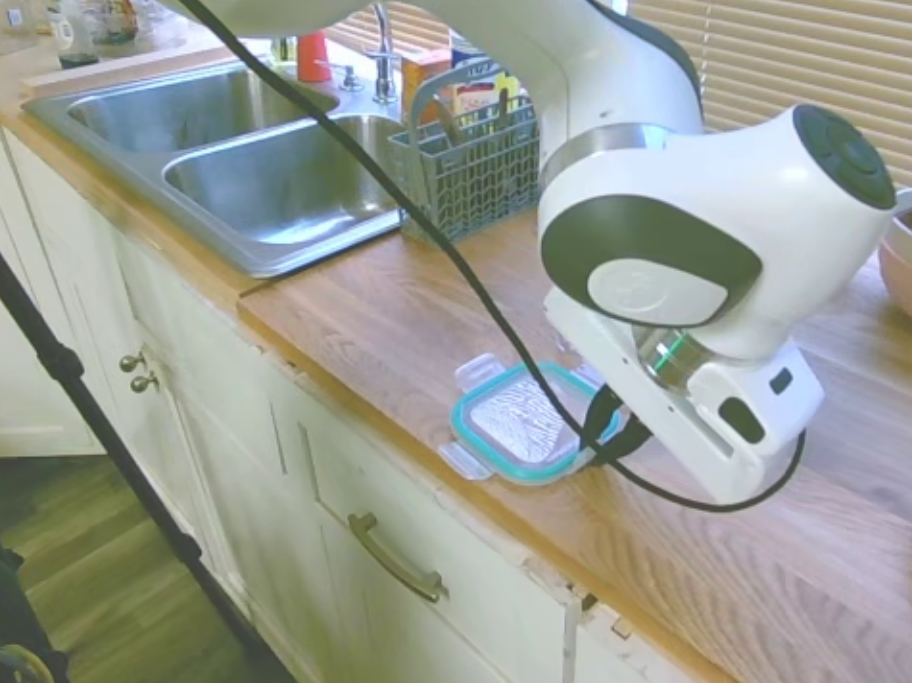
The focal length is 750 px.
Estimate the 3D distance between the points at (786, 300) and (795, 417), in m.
0.097
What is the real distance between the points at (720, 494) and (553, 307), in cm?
17.1
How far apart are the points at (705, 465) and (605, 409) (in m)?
0.092
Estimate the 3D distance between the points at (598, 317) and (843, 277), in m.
0.186
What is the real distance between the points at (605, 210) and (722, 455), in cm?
22.2
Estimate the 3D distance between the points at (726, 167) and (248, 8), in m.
0.216
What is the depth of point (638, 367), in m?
0.510
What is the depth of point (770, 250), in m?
0.367
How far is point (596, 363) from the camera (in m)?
0.539
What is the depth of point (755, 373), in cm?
44.3
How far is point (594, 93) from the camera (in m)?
0.398
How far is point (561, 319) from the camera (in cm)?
54.9
